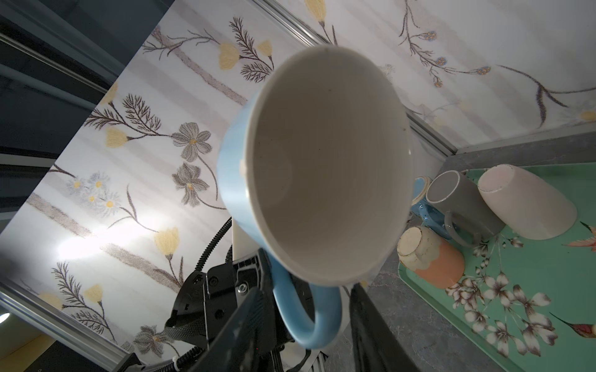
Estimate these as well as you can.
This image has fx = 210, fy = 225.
quick check: the orange mug to the left of gripper? Yes or no?
no

Looking at the picture, is the tray at <549, 267> to the right or to the left of the fingertips?
right

In the direction the gripper is pointing, would moving 3.8 in leave the fingertips short of the tray at <549, 267>? Yes or no?
yes

